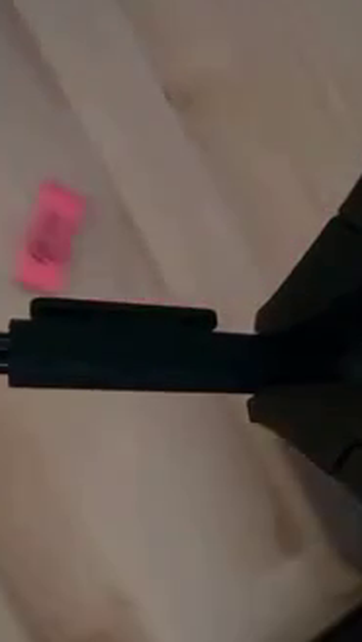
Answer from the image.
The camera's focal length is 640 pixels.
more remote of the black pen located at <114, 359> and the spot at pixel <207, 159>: the spot at pixel <207, 159>
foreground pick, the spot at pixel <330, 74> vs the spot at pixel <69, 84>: the spot at pixel <69, 84>
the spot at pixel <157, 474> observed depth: 302 mm
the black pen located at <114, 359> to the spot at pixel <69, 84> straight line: 266 mm
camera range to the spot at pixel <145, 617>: 286 mm
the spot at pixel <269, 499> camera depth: 316 mm
